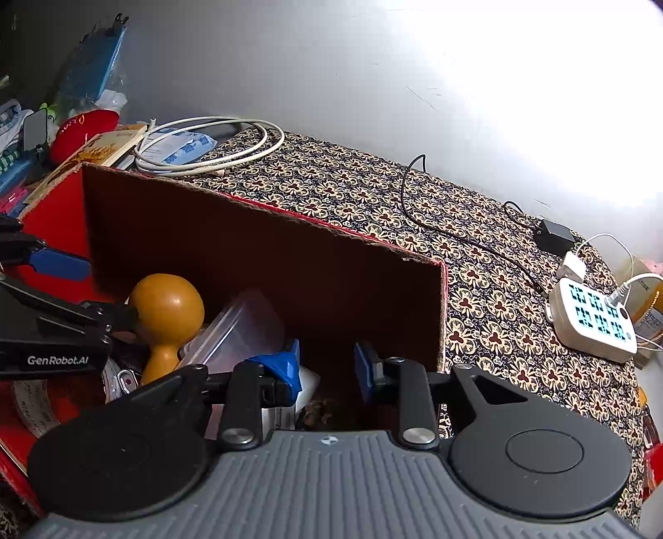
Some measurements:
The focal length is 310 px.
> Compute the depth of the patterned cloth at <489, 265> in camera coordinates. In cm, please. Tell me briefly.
Roughly 37.0 cm from the viewpoint.
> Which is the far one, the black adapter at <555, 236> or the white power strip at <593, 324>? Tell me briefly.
That's the black adapter.
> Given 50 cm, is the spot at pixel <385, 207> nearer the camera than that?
yes
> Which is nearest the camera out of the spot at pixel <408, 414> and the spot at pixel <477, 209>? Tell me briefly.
Going with the spot at pixel <408, 414>.
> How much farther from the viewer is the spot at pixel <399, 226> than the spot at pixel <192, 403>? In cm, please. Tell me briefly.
33.0 cm.
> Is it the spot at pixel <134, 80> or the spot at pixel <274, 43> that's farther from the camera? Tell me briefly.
The farther one is the spot at pixel <134, 80>.
